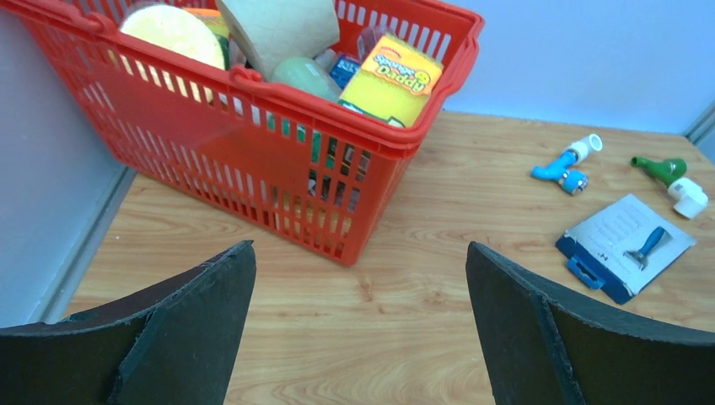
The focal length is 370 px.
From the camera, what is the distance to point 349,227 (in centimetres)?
39.8

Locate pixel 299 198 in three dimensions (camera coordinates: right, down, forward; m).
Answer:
(-0.071, -0.008, 0.401)

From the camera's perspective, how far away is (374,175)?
316 millimetres

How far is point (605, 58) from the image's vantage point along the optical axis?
2.366 feet

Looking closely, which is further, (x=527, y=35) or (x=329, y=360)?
(x=527, y=35)

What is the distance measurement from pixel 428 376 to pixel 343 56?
1.407ft

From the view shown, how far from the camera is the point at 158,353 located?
0.252ft

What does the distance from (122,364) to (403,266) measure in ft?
1.406

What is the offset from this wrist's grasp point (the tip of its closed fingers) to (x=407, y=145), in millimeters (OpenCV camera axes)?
(34, -62, 121)

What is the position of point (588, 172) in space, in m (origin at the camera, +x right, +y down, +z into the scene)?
(0.425, -0.063, 0.686)

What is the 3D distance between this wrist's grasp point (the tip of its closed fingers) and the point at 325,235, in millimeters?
277

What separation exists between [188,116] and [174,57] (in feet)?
0.235

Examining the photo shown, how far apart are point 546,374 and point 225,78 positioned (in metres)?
0.294

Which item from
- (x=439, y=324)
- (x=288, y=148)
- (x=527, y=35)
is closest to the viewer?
(x=288, y=148)

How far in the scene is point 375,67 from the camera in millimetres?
346

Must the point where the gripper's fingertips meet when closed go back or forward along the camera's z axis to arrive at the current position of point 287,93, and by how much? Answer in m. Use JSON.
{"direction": "forward", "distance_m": 0.128}

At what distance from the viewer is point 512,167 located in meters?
0.661

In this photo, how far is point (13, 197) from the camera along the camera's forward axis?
375mm

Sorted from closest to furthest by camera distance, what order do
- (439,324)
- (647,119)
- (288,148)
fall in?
(288,148) → (439,324) → (647,119)

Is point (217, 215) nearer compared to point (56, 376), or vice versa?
point (56, 376)

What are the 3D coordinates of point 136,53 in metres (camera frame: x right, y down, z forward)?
(-0.200, -0.133, 0.316)

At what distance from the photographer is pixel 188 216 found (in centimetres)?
48.1

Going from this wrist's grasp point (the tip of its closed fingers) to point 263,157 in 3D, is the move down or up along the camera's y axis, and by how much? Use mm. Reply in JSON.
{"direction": "up", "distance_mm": 66}

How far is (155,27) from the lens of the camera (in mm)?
371

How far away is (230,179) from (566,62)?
2.245 ft

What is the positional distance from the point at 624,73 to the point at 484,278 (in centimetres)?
85.1

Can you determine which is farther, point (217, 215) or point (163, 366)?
point (217, 215)
